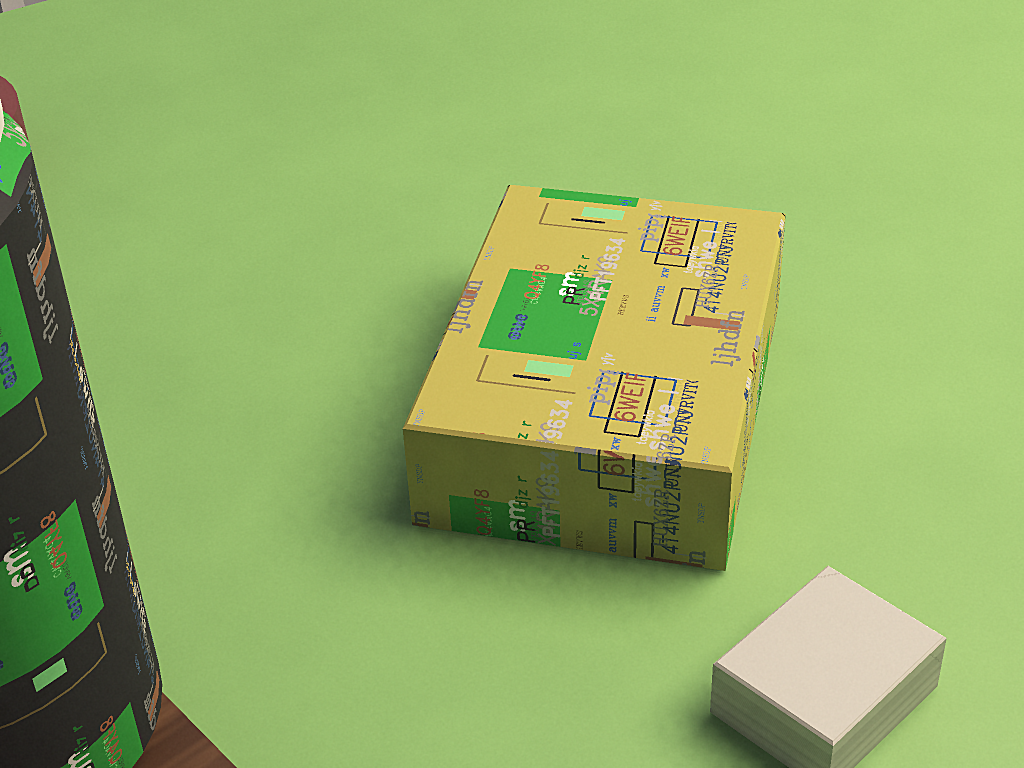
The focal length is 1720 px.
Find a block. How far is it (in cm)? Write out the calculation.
Location: (826, 674)
Edges: (756, 744), (893, 606)
Span in pixels = √((893 − 756)² + (744 − 606)²) = 194 px
True span ≈ 3.8 cm
Depth = focal length × true span ÷ span in pixels = 1720 × 3.8 ÷ 194 = 33.7 cm
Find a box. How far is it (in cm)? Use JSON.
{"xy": [600, 377], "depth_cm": 36.2}
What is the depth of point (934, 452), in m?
0.384
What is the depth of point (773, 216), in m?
0.406
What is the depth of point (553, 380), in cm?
36.2
